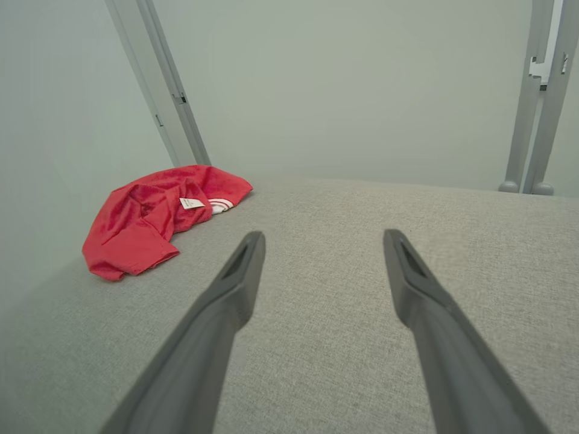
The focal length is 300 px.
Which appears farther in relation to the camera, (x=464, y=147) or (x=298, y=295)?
(x=464, y=147)

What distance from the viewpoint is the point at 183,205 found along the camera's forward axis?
46.8 centimetres

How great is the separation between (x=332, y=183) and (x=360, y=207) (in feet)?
0.399

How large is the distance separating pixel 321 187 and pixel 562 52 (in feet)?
1.686

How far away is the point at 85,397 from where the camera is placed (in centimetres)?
27.7

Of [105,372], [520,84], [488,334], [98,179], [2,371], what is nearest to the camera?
[488,334]

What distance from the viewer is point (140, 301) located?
352mm

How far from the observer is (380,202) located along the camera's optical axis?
1.378ft

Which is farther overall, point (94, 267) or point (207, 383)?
point (94, 267)

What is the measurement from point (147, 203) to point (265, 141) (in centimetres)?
54.8

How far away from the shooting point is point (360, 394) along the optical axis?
208 millimetres

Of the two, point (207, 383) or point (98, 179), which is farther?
point (98, 179)

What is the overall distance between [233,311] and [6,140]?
848mm

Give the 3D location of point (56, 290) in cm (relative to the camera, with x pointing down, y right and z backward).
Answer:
(10.1, -32.0, -42.4)

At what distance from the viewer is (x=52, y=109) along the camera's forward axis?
0.726 meters

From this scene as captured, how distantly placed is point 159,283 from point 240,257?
0.315 meters

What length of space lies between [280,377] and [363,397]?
66 millimetres

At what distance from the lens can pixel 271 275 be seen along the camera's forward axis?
0.330 meters

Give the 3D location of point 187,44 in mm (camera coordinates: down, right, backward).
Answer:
(-524, -310, -918)

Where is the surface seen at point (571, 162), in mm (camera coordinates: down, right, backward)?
(-114, 587, -561)

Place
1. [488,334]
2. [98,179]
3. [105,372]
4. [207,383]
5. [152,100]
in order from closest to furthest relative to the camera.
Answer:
[207,383] < [488,334] < [105,372] < [98,179] < [152,100]

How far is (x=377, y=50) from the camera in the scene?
0.653m

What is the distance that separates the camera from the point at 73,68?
2.473 ft
